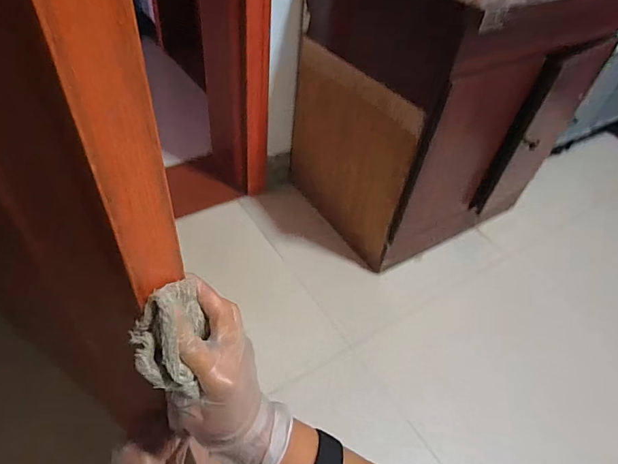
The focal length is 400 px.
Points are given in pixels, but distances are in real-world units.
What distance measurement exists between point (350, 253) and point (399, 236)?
0.189 metres

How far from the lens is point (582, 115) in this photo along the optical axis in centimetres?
149.2

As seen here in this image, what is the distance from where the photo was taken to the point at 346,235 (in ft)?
4.091

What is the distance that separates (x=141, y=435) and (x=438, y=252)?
1.060 metres

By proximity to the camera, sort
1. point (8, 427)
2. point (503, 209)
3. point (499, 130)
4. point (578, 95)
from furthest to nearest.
point (503, 209), point (578, 95), point (499, 130), point (8, 427)

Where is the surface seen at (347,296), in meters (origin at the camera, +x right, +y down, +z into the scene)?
(0.102, 0.177, 1.123)

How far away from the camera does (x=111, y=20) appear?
15.5 cm

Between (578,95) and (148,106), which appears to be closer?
(148,106)

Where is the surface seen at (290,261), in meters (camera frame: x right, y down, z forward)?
(-0.058, 0.085, 1.169)

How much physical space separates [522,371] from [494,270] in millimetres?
374

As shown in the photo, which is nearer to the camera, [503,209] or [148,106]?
[148,106]

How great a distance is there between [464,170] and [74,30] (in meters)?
1.024

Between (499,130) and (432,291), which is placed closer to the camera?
(499,130)

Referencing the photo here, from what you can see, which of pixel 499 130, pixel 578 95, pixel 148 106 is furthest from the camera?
pixel 578 95

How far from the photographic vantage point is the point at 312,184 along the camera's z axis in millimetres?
1339

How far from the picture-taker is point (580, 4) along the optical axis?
797mm

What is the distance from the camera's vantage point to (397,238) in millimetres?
1090

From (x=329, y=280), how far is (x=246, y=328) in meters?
0.274

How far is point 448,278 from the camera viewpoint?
122.2 cm

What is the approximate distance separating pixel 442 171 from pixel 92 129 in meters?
0.926

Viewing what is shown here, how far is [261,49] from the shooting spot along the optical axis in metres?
1.007

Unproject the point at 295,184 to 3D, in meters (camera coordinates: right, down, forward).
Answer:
(-0.054, -0.167, 1.395)

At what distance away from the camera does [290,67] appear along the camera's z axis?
3.693ft
